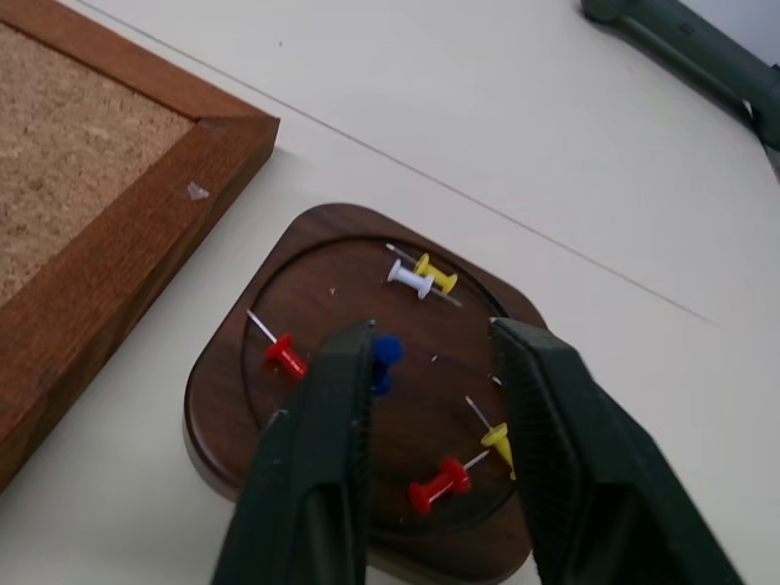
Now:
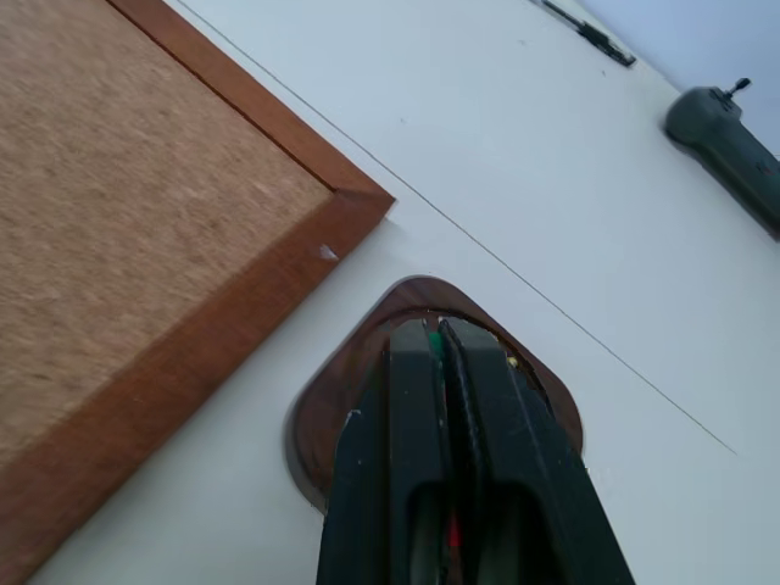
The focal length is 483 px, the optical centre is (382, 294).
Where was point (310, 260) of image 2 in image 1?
[175, 204]
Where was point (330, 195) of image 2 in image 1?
[192, 127]
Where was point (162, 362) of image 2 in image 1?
out of view
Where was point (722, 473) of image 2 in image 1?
[704, 345]
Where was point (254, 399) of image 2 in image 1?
[135, 385]
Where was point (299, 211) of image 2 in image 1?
[154, 152]
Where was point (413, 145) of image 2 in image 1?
[298, 63]
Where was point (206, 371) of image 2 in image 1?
[45, 364]
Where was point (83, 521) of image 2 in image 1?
out of view
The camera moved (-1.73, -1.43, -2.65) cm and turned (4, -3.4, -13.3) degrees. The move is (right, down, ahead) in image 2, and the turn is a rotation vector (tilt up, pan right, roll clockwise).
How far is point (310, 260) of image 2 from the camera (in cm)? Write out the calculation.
In image 1: (175, 204)
Lens distortion: small
Corrected for the turn = (175, 204) rotated by (-4, 3.4, 13.3) degrees = (232, 200)
Disparity in x = 232 - 310 = -78 px
Pixels from centre = 232 - 382 = -150 px
Depth = (focal length × move right - pixels from centre × move ahead) / disparity = (483 × (-1.73) - (-150) × (-2.65)) / (-78) = (-835.59 - 397.5) / (-78) = -1233.09 / (-78) = 15.8 cm
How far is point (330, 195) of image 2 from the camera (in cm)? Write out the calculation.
In image 1: (192, 127)
Lens distortion: small
Corrected for the turn = (192, 127) rotated by (-4, 3.4, 13.3) degrees = (266, 132)
Disparity in x = 266 - 330 = -64 px
Pixels from centre = 266 - 382 = -116 px
Depth = (focal length × move right - pixels from centre × move ahead) / disparity = (483 × (-1.73) - (-116) × (-2.65)) / (-64) = (-835.59 - 307.4) / (-64) = -1142.99 / (-64) = 17.9 cm
